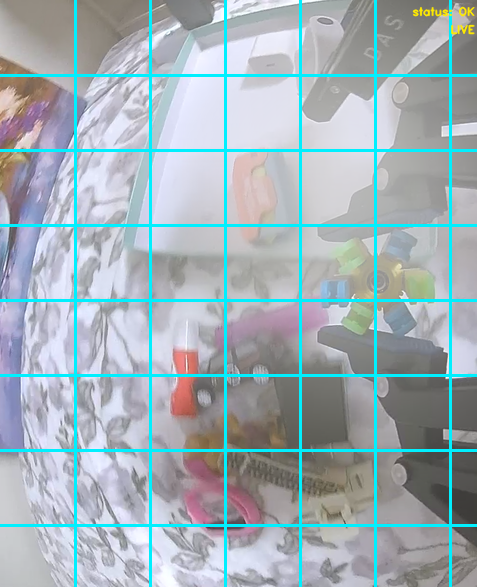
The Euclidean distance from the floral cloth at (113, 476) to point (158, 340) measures 16.7 centimetres.
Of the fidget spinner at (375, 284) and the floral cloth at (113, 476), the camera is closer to the fidget spinner.
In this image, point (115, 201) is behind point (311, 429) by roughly 13.4 centimetres.
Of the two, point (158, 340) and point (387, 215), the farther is point (158, 340).
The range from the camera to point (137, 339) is 25.2 centimetres.
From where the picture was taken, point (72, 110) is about 35.6 centimetres away.
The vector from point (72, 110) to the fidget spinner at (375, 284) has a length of 50.7 centimetres.
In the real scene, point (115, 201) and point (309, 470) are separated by 30.8 centimetres, point to point.
